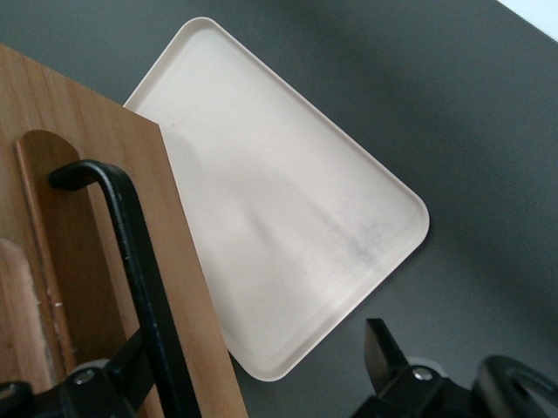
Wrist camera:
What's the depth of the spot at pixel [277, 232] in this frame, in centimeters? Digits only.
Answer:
38.3
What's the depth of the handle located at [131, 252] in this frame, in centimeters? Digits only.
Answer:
12.3
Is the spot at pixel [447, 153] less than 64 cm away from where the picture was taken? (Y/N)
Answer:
Y.
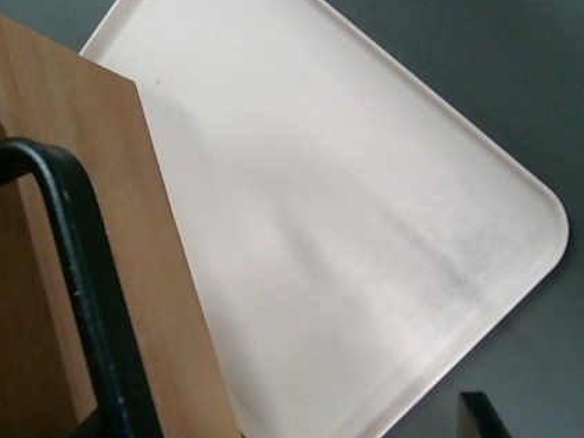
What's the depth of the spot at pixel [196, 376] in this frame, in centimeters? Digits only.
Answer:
22.0
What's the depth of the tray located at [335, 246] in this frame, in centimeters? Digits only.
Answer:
37.7
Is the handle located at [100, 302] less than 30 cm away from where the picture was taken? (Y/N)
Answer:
Y.
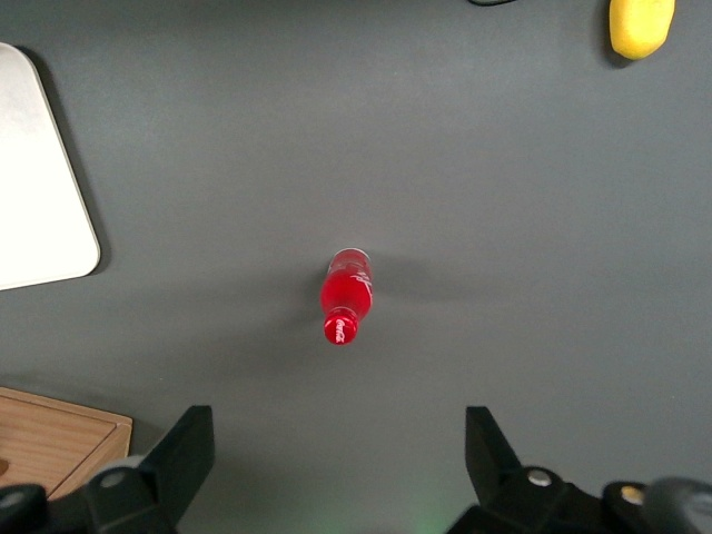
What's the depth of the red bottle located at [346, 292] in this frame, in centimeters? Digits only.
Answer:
40.2
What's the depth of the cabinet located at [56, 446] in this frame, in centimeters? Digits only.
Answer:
51.9
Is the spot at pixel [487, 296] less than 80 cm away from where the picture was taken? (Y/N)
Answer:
Y.
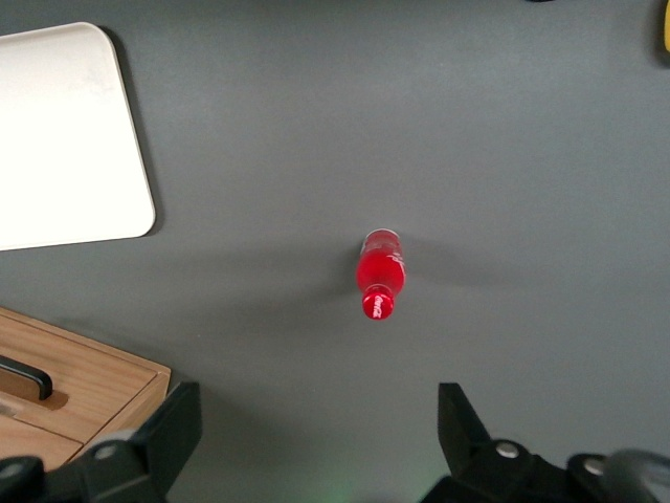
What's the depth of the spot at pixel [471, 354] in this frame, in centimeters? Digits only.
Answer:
56.3
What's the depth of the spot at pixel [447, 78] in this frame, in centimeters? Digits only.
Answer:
46.6
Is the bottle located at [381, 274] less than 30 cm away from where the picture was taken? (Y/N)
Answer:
N.
